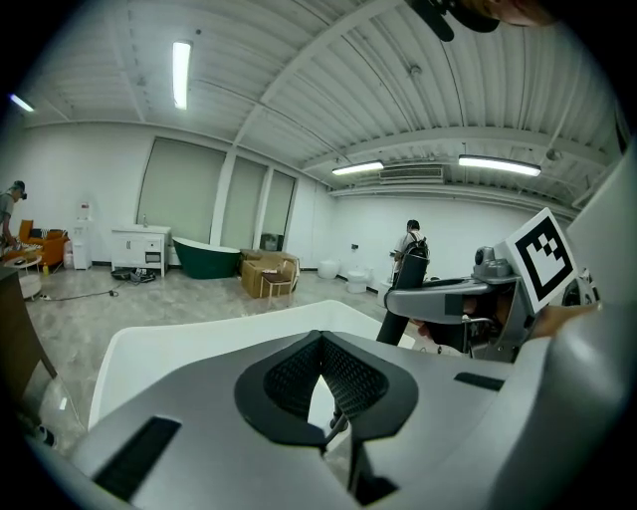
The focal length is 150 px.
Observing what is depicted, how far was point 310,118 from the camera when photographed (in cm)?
189.2

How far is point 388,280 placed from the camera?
317.3 cm

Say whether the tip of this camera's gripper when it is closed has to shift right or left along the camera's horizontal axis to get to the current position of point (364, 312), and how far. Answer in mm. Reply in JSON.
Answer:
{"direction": "right", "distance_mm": 811}

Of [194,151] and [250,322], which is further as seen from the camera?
[194,151]

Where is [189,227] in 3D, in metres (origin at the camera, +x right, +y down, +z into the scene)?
(-2.734, -0.584, 2.546)

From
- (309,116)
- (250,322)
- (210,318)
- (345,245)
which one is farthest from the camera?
(345,245)

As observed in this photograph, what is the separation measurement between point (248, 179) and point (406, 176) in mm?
3525

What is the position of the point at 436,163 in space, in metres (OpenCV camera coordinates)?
(2.044, -1.602, 1.980)

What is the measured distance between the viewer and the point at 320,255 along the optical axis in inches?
197.91

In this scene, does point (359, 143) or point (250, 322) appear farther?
point (359, 143)

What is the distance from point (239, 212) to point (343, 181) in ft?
10.124

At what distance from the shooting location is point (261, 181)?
341.4cm

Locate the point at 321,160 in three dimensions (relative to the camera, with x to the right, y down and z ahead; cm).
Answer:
(5.6, -213.5, 305.2)

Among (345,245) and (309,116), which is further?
(345,245)

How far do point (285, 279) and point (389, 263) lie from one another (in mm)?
2644

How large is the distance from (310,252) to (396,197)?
2.955 meters

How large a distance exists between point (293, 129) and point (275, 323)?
307.2cm

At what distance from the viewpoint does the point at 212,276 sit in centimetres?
248.9

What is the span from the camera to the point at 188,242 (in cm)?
232.0

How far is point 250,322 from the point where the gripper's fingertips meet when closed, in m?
0.876

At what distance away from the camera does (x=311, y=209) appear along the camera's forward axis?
4.416m

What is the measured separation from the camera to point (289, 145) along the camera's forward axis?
2839 millimetres

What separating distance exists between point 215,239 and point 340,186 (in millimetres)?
3847

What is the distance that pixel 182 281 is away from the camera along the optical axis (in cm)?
203.2

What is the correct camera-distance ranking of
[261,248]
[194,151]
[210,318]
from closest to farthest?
1. [210,318]
2. [194,151]
3. [261,248]

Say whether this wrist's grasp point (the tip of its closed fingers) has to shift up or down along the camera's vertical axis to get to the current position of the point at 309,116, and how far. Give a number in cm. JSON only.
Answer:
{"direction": "up", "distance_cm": 224.7}

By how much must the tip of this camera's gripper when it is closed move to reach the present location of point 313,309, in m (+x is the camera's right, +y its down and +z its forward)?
(-0.059, 0.372, 1.027)
